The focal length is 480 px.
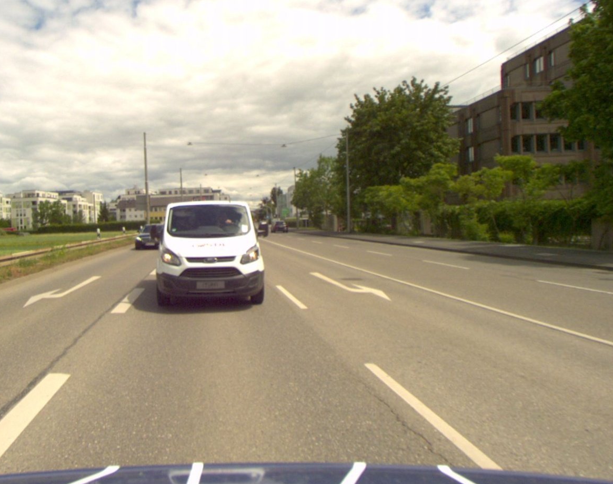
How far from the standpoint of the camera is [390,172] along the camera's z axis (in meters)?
46.4

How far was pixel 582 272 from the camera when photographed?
16.3m

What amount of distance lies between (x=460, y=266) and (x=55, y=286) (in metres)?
13.0

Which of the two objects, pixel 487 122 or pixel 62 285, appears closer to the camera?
pixel 62 285

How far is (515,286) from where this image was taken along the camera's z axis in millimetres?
13018

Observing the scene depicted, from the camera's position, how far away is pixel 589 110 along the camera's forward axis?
1978 centimetres

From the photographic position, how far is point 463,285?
42.2ft

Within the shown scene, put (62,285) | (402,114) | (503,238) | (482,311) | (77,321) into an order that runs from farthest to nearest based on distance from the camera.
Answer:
1. (402,114)
2. (503,238)
3. (62,285)
4. (482,311)
5. (77,321)

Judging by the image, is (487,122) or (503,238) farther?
(487,122)

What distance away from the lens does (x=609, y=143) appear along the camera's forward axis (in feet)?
65.1

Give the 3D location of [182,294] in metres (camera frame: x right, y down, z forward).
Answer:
(-2.09, 0.87, 7.69)

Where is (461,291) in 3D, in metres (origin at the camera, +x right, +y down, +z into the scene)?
(3.32, 1.10, 12.10)

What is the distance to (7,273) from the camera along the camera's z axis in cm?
1145

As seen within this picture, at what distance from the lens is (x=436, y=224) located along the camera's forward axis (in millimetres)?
35385

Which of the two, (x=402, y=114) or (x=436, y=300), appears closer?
(x=436, y=300)

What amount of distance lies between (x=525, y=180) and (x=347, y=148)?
32.1 meters

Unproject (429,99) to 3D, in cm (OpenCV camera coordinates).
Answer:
(1051, -1308, 4715)

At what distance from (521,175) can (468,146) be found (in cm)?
3195

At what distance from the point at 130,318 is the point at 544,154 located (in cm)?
4873

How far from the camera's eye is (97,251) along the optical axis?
21.2m

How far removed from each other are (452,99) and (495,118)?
5.40 meters

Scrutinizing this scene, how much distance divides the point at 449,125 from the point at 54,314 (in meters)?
46.8

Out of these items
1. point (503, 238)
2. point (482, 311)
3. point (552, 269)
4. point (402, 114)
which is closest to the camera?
point (482, 311)
